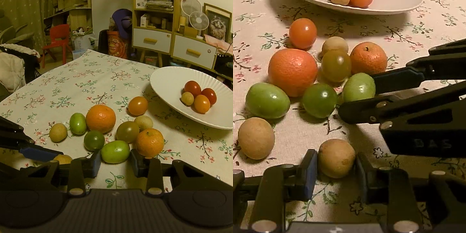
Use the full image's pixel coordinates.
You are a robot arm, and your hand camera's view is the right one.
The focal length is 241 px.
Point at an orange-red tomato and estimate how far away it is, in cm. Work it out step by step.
Location: (303, 33)
Endpoints: (289, 30), (317, 37)
Size in pixels = sqrt((317 - 289)^2 + (37 - 30)^2) = 29 px
True size ≈ 3.0 cm
Depth = focal length * true size / size in pixels = 241 * 3.0 / 29 = 24.9 cm
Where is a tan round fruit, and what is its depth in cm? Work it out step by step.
Location: (336, 158)
Endpoints: (337, 138), (337, 179)
Size in pixels = 179 - 138 = 41 px
True size ≈ 2.6 cm
Depth = focal length * true size / size in pixels = 241 * 2.6 / 41 = 15.3 cm
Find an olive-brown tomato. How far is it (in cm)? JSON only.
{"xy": [336, 66], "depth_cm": 21.0}
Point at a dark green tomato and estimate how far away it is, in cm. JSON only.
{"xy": [319, 100], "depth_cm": 18.0}
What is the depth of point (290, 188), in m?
0.10
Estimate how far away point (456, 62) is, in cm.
15.8
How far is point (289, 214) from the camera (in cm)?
13.7
